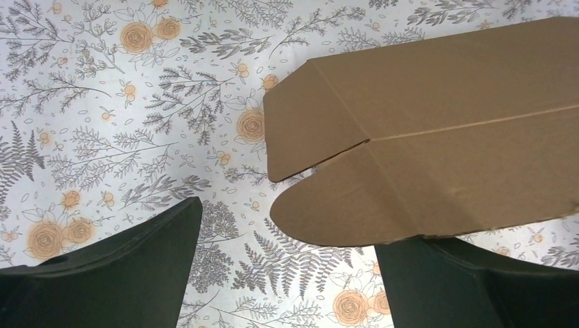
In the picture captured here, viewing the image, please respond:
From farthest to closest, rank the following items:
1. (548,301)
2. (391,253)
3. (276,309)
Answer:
(276,309) > (391,253) > (548,301)

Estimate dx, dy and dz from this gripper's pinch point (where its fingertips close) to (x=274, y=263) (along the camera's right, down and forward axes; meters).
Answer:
(-0.017, 0.092, 0.188)

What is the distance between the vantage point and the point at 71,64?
35.5cm

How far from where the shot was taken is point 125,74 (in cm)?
35.3

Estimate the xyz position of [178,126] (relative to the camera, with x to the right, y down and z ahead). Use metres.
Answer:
(-0.134, -0.049, 0.349)

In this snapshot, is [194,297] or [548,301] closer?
[548,301]

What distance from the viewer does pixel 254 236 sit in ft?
1.115

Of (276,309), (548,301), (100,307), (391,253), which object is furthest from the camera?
(276,309)

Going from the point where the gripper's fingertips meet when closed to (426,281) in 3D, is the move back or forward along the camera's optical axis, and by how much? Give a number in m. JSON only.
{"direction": "back", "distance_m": 0.061}

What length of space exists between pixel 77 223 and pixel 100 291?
13.56 inches

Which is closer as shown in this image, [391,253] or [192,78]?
[391,253]

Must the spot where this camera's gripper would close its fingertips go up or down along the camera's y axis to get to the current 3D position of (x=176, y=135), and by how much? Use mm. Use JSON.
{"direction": "up", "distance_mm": 56}

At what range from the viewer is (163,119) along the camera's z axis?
349mm

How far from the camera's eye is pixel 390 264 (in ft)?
0.390

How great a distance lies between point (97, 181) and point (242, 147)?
0.178 meters

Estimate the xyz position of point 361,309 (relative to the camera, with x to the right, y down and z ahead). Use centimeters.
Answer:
(8.1, 16.2, 33.3)

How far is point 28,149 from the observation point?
1.145 feet

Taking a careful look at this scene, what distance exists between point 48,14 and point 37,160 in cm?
18.1

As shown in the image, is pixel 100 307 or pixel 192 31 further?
pixel 192 31

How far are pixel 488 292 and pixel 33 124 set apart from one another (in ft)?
1.520

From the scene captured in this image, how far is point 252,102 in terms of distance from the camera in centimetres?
35.0

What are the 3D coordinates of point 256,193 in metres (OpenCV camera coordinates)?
(-0.040, 0.031, 0.343)

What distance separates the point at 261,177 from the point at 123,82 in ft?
0.670

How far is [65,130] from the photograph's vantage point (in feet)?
1.148

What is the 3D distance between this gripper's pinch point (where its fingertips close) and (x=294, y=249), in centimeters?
20.4

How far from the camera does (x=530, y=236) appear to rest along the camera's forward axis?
33.6cm

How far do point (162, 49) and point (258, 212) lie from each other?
0.230 metres
